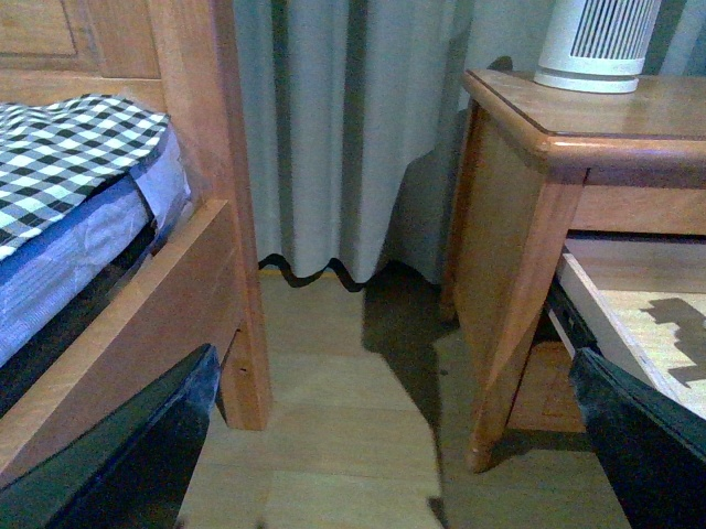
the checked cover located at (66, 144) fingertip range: 32.9 cm
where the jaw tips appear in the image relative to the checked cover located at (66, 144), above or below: below
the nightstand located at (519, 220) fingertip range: 39.0 cm
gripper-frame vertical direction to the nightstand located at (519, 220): down
